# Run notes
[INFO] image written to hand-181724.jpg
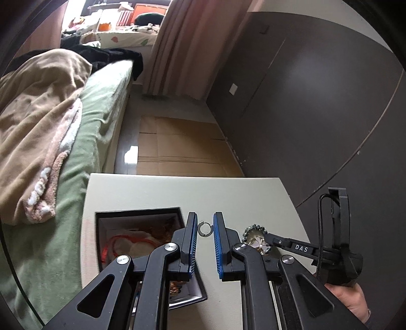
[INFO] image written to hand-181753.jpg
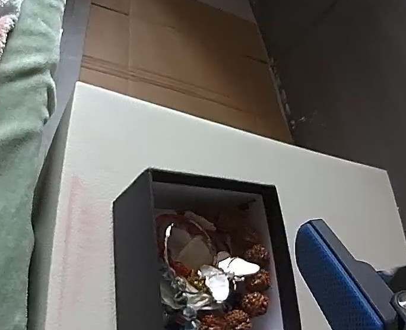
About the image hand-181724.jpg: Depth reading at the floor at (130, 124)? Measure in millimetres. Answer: ~987 millimeters.
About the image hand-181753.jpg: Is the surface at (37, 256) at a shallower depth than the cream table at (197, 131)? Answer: Yep.
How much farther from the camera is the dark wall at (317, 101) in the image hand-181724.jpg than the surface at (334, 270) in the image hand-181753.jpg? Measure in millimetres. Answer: 436 millimeters.
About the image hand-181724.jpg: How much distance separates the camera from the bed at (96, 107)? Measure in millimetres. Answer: ~347 millimeters.
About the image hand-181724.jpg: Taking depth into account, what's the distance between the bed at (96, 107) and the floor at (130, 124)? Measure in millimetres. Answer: ~693 millimeters.
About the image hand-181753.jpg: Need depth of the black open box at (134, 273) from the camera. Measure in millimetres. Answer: ~203 millimeters.
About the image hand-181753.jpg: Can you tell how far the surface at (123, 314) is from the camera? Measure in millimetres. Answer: ~207 millimeters.
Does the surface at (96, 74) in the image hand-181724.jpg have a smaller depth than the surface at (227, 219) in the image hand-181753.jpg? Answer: Nope.
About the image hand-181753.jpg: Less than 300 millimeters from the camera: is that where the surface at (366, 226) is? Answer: Nope.
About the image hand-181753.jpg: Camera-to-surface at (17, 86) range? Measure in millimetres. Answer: ~255 millimeters.
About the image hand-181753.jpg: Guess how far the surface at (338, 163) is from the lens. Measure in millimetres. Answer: ~430 millimeters.
